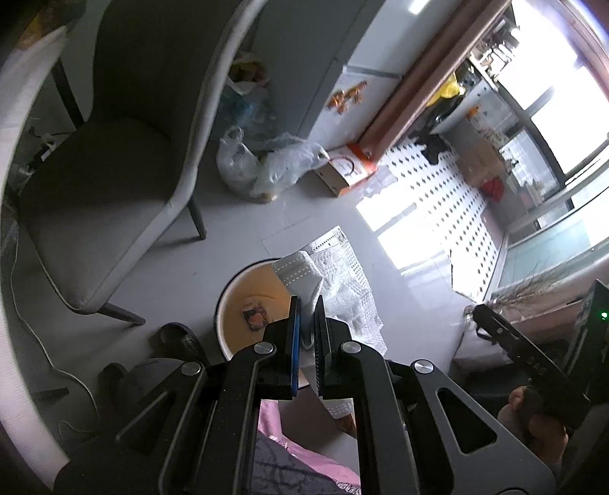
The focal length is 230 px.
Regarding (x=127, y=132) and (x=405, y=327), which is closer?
(x=127, y=132)

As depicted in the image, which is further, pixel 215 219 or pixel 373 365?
pixel 215 219

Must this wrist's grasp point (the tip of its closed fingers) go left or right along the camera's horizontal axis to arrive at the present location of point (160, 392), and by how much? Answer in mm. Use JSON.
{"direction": "left", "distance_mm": 44}

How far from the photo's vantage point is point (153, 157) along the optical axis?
38.3cm

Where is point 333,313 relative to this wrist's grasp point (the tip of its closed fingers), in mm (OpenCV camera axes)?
(17, 5, 0)

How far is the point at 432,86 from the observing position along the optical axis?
719mm

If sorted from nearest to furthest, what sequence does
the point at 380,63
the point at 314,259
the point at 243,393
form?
the point at 243,393 < the point at 314,259 < the point at 380,63

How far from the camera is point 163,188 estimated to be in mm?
368

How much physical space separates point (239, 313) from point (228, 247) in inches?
12.61

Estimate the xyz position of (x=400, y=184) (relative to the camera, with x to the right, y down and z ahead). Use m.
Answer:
(0.592, -0.367, 1.336)

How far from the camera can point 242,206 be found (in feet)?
2.964

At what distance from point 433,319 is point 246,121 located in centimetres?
125.4

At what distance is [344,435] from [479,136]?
276.1 cm

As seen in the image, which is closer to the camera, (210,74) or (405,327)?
(210,74)

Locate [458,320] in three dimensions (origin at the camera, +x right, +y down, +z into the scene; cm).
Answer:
(90.5, 45.2, 111.1)

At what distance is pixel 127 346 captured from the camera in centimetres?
54.9

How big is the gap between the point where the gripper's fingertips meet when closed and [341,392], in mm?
68

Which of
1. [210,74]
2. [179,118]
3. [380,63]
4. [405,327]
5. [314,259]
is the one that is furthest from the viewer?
[405,327]

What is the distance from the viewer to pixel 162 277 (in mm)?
688

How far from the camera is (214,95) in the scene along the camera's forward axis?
248 millimetres

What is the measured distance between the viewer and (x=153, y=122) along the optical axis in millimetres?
399

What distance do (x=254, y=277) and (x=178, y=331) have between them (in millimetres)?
402

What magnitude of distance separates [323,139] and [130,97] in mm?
762

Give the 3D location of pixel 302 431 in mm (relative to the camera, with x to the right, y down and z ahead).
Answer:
(-9, 663, 630)

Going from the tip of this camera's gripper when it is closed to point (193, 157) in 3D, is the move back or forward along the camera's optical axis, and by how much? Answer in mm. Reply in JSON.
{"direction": "forward", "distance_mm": 195}

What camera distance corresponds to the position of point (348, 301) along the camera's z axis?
0.439ft

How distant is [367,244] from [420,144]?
4.239 ft
